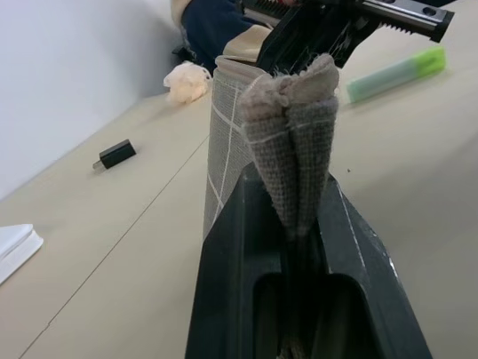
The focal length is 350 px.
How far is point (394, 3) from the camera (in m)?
0.17
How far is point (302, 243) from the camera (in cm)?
6.5
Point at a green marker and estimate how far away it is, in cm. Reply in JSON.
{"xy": [397, 75], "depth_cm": 38.4}
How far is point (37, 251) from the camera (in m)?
0.36
